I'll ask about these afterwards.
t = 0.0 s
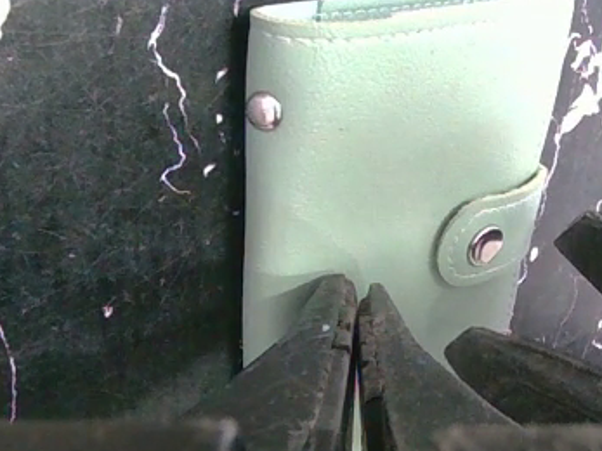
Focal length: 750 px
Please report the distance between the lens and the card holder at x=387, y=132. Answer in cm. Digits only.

13.6

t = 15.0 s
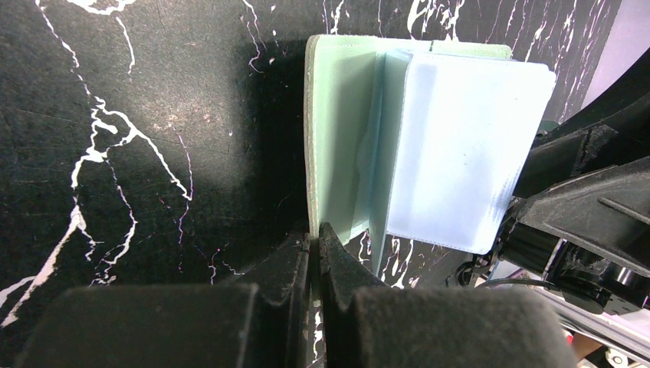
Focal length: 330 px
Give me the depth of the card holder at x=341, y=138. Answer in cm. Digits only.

13.6

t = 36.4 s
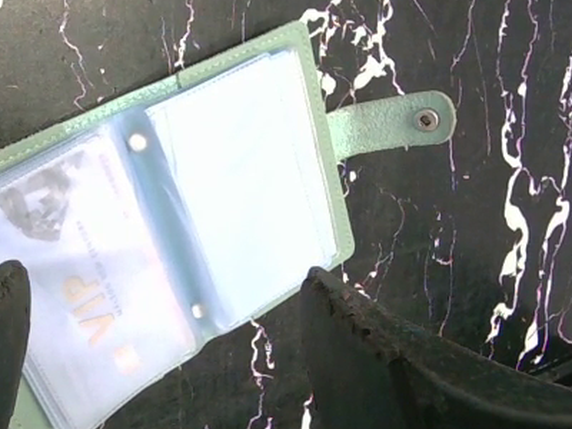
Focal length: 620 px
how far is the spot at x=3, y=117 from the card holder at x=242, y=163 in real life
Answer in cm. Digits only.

8.6

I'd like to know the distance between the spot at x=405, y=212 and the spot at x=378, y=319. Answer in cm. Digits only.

20.3

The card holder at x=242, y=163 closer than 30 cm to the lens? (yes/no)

yes

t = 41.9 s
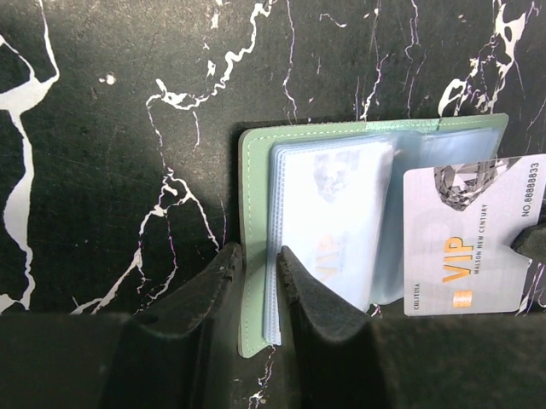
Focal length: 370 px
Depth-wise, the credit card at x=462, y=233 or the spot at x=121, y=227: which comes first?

spot at x=121, y=227

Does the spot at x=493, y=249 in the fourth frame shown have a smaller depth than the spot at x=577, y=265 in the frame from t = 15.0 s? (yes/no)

yes

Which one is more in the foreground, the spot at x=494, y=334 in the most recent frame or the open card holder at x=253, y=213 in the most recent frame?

spot at x=494, y=334 in the most recent frame

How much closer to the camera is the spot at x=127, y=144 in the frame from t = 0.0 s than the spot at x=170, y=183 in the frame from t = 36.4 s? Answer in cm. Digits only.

8.9

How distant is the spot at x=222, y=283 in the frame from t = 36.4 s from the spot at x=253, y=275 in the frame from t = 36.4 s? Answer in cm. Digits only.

1.4

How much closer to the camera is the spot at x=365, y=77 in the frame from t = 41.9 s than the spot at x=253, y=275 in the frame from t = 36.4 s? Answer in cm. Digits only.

8.6

